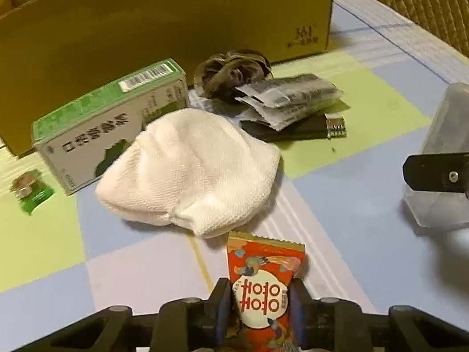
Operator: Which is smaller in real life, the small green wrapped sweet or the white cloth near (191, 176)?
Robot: the small green wrapped sweet
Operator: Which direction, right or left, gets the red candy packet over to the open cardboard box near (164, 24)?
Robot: left
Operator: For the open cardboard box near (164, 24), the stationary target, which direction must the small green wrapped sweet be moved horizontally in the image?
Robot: right
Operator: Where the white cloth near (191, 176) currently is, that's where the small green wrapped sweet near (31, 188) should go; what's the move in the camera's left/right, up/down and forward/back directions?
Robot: 139mm right; 3mm up; 29mm back
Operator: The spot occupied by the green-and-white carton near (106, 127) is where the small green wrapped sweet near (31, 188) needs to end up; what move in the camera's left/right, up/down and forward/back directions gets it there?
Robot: 72mm right; 40mm up; 7mm back
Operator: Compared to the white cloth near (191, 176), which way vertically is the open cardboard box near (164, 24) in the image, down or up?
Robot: up
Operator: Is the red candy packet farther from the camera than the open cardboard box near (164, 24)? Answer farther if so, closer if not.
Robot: closer
